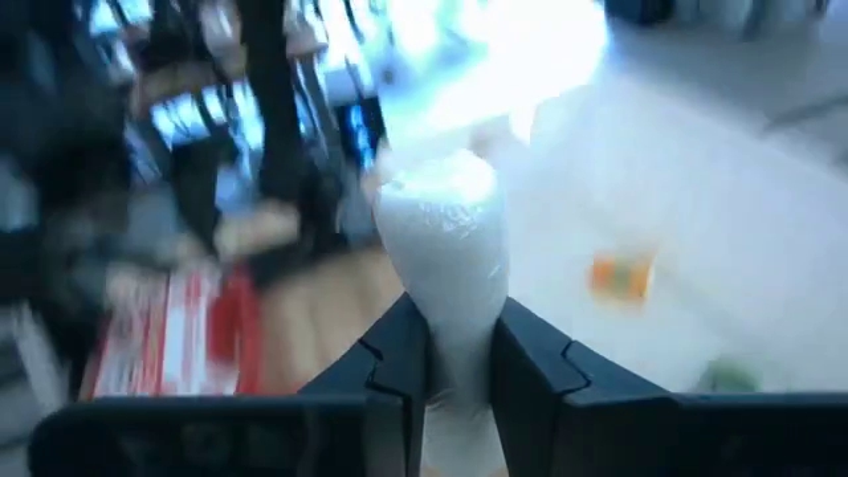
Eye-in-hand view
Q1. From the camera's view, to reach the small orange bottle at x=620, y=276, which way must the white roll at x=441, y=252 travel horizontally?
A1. right

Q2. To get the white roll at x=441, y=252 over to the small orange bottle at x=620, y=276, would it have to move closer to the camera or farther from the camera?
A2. farther

